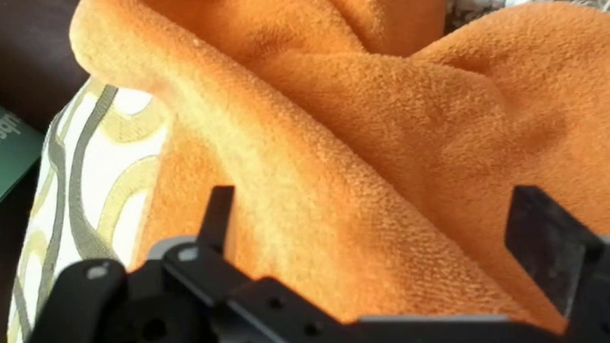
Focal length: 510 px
From where the camera stands, is the surface at 256,180 or the surface at 588,178 closer?
The surface at 256,180 is nearer.
Let me know the depth of the surface at 29,57.
About 489 millimeters from the camera.
which of the surface at 383,191 and the surface at 377,126 does the camera see from farther away
The surface at 377,126 is more distant.
Quick one: depth of the surface at 74,233?
About 309 millimeters from the camera.
Please verify whether the lens is less than 200 millimeters from the surface at 412,64.
No
distance the surface at 256,180 and the surface at 588,178
I get 186 millimeters.
